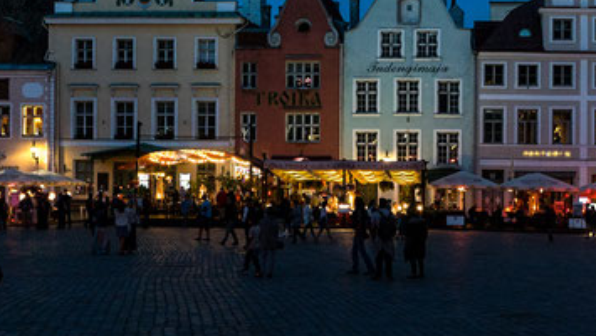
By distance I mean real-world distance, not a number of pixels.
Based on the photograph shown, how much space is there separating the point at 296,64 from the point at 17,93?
44.0ft

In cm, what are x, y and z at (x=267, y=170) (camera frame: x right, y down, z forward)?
(-123, 10, 4862)

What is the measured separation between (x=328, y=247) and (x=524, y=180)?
15357mm

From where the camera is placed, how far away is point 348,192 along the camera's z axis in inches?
2120

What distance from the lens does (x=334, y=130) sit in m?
54.8

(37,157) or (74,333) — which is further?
(37,157)

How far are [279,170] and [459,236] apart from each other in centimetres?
978

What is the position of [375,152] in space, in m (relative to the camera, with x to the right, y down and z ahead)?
(3.62, -0.74, 54.76)

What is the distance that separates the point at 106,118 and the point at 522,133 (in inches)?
775

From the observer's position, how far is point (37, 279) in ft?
71.4

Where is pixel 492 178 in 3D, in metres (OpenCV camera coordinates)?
(9.10, 0.52, 54.25)

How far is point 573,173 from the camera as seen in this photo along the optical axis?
53234mm

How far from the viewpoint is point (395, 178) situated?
4980 centimetres

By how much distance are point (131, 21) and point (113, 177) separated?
7.42 metres

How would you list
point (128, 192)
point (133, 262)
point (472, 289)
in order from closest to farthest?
1. point (472, 289)
2. point (133, 262)
3. point (128, 192)

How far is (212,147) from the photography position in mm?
55529

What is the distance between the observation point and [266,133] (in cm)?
5535

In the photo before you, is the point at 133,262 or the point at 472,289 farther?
the point at 133,262

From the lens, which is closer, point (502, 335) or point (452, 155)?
point (502, 335)

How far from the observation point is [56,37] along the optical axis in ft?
187

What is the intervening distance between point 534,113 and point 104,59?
67.3 ft

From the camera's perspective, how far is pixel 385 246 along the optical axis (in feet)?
72.5

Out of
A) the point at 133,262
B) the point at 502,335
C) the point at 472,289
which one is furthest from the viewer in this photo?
the point at 133,262
